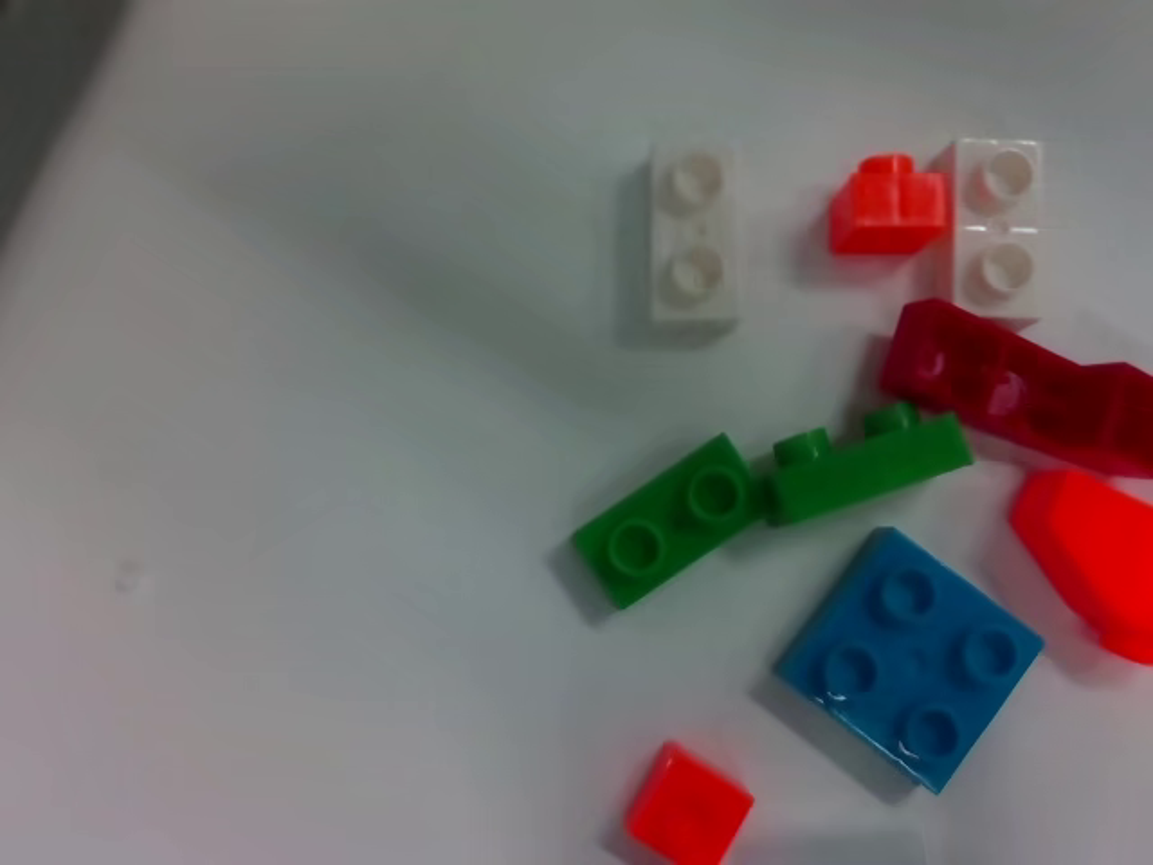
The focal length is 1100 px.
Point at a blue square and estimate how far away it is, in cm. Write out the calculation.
Position in the image: (910, 658)
Edges: (854, 732), (966, 580)
Apparent span = √((966 - 854)² + (732 - 580)²) = 189 px
Actual span ≈ 3.1 cm
Depth = focal length · actual span / apparent span = 1100 · 3.1 / 189 = 18.0 cm
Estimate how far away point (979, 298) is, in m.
0.183
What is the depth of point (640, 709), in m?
0.186
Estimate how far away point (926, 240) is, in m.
0.185
